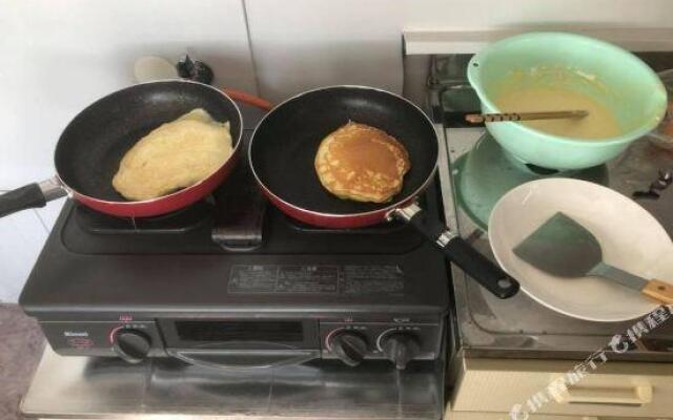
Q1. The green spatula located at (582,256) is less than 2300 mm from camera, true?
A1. yes

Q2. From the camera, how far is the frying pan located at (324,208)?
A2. The frying pan located at (324,208) has a depth from the camera of 1069 mm.

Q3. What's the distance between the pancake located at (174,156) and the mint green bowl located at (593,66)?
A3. From the pancake located at (174,156) to the mint green bowl located at (593,66) it is 595 mm.

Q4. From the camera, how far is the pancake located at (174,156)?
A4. The camera's distance to the pancake located at (174,156) comes out to 1086 mm.

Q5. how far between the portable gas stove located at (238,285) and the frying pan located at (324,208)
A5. A string stretched from the portable gas stove located at (238,285) to the frying pan located at (324,208) would measure 155 mm.

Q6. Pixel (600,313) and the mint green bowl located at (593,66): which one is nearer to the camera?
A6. In the comparison between pixel (600,313) and the mint green bowl located at (593,66), the closer to the camera is pixel (600,313).

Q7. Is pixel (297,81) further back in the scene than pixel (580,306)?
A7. yes

